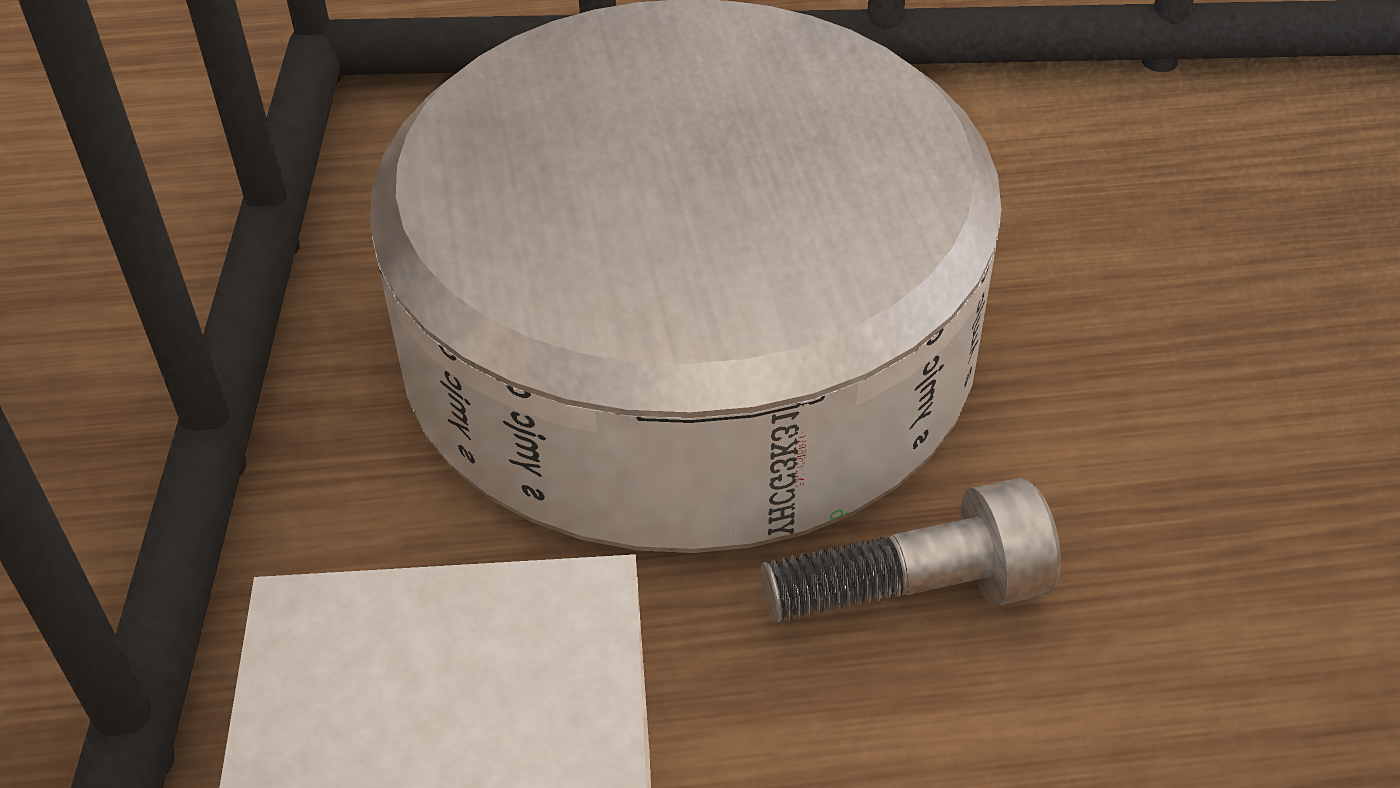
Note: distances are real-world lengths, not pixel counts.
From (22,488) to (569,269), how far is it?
7.1 cm

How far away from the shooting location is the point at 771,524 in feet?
0.65

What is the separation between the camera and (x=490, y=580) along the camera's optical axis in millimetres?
155

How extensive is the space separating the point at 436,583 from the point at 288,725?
0.066 feet

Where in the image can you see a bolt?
(966, 550)

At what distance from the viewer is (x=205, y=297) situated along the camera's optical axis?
0.789 ft

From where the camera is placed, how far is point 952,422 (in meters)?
0.21

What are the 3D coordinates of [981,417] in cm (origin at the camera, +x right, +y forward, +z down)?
(4.0, 22.1, 0.3)

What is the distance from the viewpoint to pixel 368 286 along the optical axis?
24.2 cm

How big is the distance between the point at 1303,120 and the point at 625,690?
0.18m

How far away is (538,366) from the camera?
18.3cm

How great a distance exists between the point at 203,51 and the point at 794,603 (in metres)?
0.11

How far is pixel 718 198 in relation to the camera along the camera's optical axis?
0.659 ft

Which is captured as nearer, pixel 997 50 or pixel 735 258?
pixel 735 258

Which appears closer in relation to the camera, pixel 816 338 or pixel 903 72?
pixel 816 338

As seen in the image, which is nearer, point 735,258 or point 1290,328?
point 735,258

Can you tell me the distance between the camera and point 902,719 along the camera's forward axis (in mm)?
188

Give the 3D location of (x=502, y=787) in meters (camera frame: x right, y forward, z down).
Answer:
(-0.018, 0.139, 0.035)
